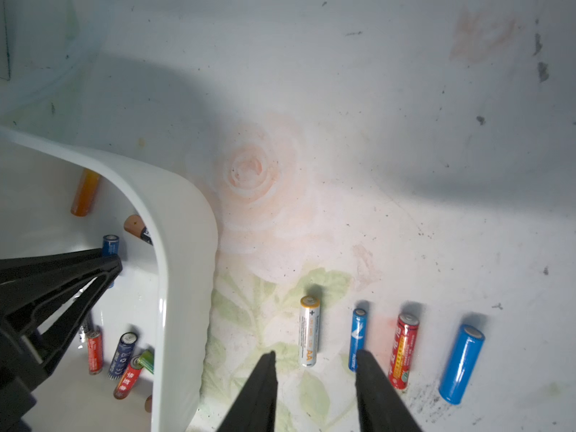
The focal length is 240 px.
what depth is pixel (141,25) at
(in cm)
18.0 cm

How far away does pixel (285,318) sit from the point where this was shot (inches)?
7.5 in

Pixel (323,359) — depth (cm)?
18.7 cm

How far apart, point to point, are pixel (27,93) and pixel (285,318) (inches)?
10.9 in

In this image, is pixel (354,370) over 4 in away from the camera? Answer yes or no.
Yes

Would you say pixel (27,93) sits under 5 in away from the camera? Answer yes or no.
No

